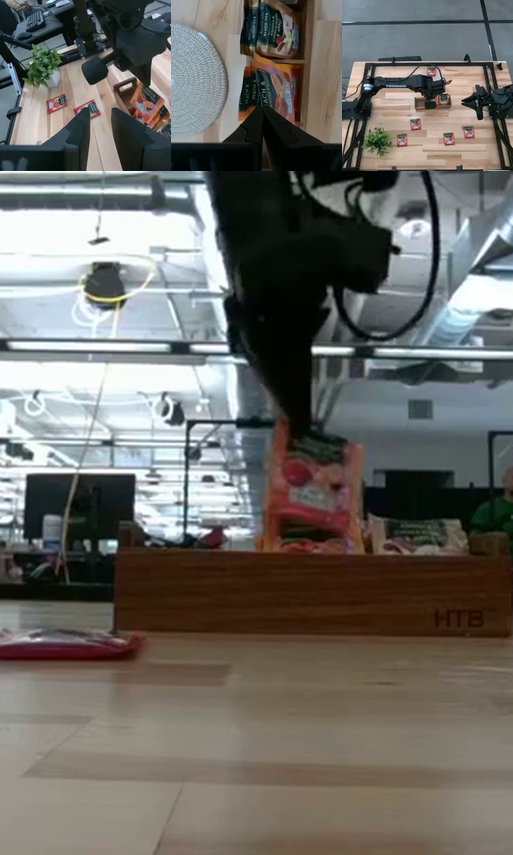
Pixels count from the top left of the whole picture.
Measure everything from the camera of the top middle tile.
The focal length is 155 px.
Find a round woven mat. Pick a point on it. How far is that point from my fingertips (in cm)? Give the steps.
Where the fingertips would meet: pixel (263, 113), depth ≈ 11.0 cm
Round woven mat: pixel (174, 78), depth ≈ 25.9 cm
Ahead = object depth − fingertip depth = 25.9 − 11.0 = 14.9 cm
Right of the fingertips ≈ -13.6 cm
Down from the fingertips ≈ -3.4 cm
Distance = √(ahead² + right² + down²) = √(14.9² + (-13.6)² + (-3.4)²) = 20.5 cm
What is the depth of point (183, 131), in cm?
26.4
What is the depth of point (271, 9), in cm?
16.8
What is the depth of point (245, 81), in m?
0.180
